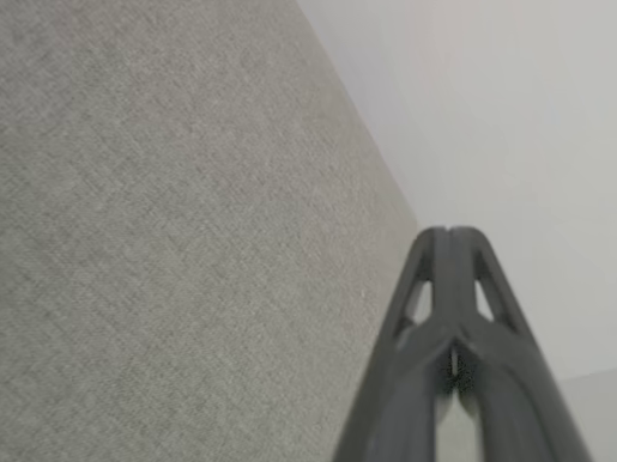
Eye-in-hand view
The distance between the lens and pixel (131, 194) is 22.2 cm.
In this photo, of pixel (355, 312) and pixel (173, 193), the one closer to the camera is pixel (173, 193).
From the camera's viewpoint, the farther of pixel (459, 204) and pixel (295, 365) is pixel (459, 204).
Pixel (355, 312) and pixel (173, 193) sit about 12.9 cm from each other.
